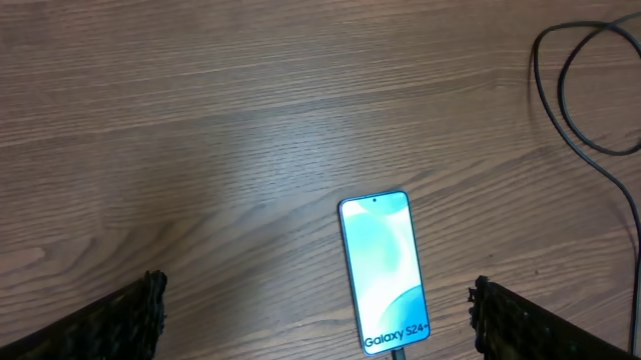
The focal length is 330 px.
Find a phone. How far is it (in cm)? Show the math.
Position in the image: (384, 266)
Edges: (350, 278), (419, 267)
Apparent span = √((419 - 350)² + (278 - 267)²) = 70 px
Actual span ≈ 7.2 cm
Depth = focal length · actual span / apparent span = 330 · 7.2 / 70 = 33.9 cm
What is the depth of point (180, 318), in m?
0.29
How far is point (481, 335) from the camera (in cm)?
9.3
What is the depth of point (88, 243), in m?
0.27
